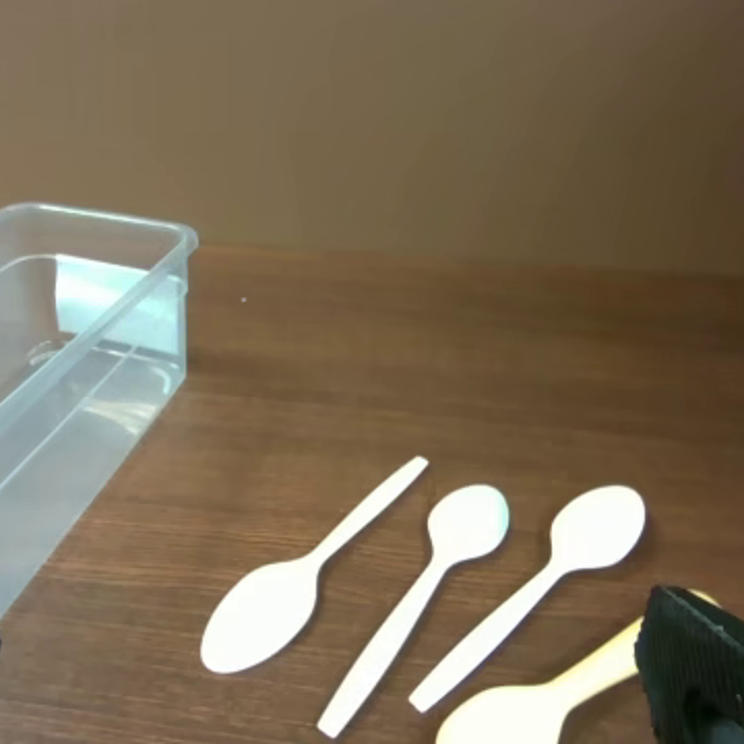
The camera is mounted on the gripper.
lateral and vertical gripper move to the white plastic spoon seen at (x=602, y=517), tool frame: 146 mm to the right; 140 mm down
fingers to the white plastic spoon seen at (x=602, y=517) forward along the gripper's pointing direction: 209 mm
